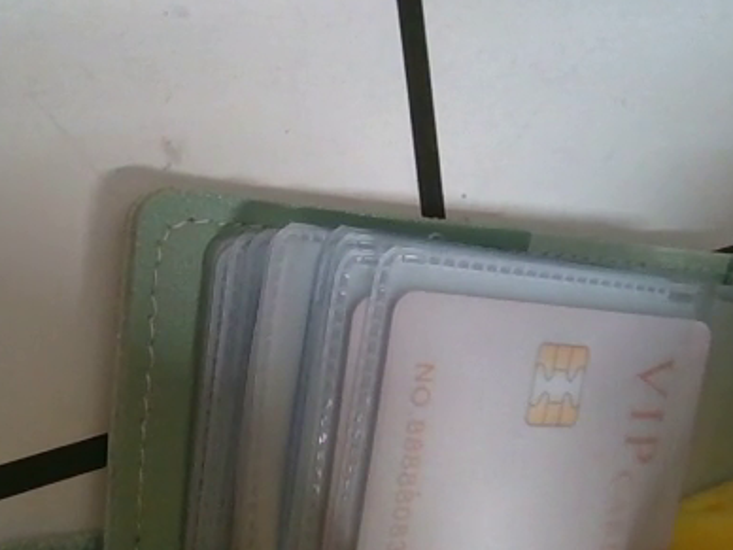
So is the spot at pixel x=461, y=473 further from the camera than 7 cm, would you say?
Yes.
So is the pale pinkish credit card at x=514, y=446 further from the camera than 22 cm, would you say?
No.
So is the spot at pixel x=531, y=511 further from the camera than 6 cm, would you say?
Yes.
